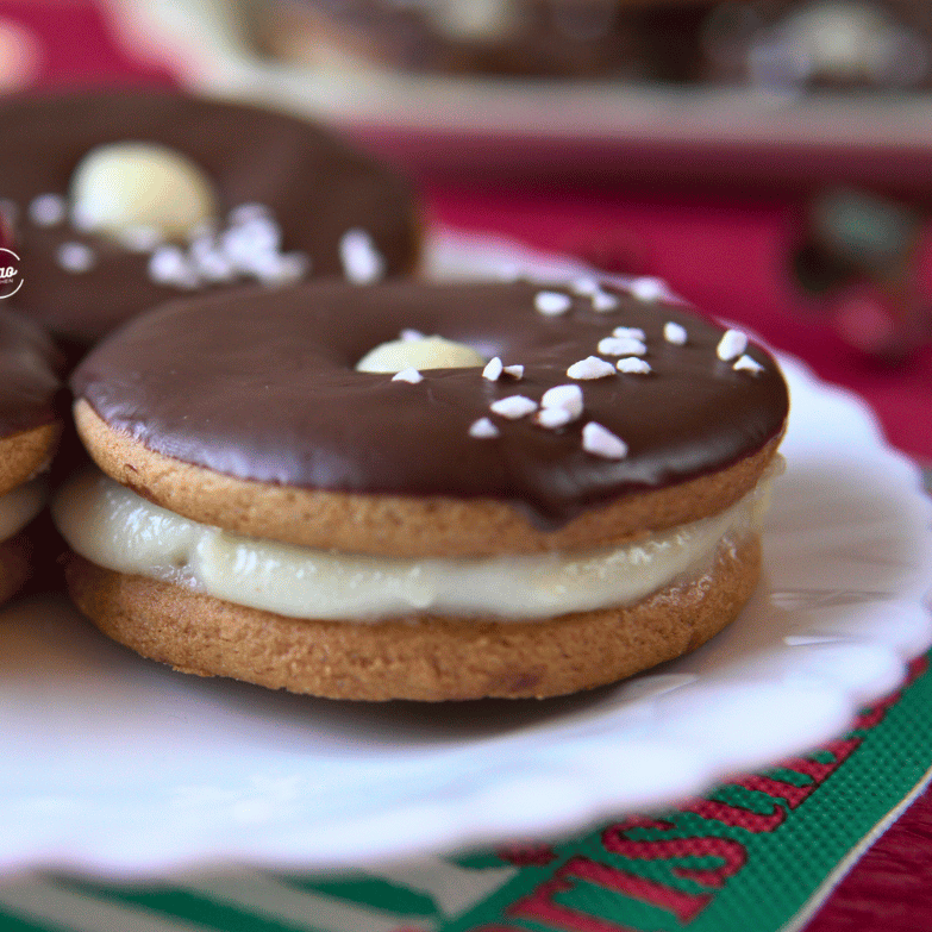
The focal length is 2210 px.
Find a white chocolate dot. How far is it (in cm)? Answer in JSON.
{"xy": [141, 193], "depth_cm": 26.7}
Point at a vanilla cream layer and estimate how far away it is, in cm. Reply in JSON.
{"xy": [382, 581], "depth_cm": 19.1}
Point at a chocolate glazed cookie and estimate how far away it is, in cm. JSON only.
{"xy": [421, 487], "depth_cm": 18.5}
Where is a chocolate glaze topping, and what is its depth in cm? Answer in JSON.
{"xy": [419, 435], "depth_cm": 18.8}
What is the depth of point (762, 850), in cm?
18.1
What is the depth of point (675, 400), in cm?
19.7
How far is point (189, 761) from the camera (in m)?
0.192
